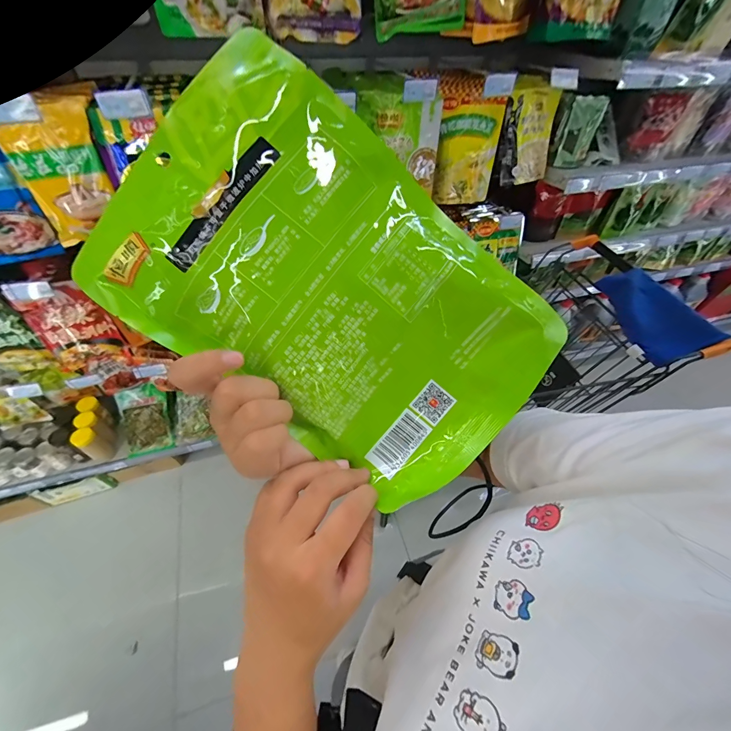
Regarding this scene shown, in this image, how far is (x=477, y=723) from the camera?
17.0cm

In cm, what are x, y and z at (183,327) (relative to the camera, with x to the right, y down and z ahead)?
(-12.1, -2.5, 22.5)

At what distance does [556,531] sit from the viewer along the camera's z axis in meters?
0.21

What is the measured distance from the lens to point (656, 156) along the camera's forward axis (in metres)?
1.08

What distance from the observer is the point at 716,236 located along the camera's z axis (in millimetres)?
1437

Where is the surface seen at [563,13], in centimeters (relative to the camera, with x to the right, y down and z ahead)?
(42.6, -75.5, 73.0)

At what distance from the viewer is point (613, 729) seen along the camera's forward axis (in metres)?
0.14

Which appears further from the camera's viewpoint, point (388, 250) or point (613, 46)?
point (613, 46)

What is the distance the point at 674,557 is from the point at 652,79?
3.829 feet

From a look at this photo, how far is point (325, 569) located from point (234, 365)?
0.12 m

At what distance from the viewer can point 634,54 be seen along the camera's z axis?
80.4 centimetres

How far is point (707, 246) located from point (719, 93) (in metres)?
0.77

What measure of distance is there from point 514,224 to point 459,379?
108.2 centimetres

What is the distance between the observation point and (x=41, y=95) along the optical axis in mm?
716

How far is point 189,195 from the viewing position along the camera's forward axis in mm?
209

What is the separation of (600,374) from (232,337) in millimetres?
1010

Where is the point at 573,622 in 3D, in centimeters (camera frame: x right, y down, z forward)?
(10.4, 12.8, 16.9)

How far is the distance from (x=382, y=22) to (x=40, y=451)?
167.5 centimetres

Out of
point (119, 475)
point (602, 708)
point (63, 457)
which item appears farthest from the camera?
point (119, 475)

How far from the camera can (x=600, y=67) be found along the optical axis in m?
0.81

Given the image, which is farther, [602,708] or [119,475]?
[119,475]

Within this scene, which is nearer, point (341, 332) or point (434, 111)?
point (341, 332)

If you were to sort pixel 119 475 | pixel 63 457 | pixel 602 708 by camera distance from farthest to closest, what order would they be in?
1. pixel 119 475
2. pixel 63 457
3. pixel 602 708
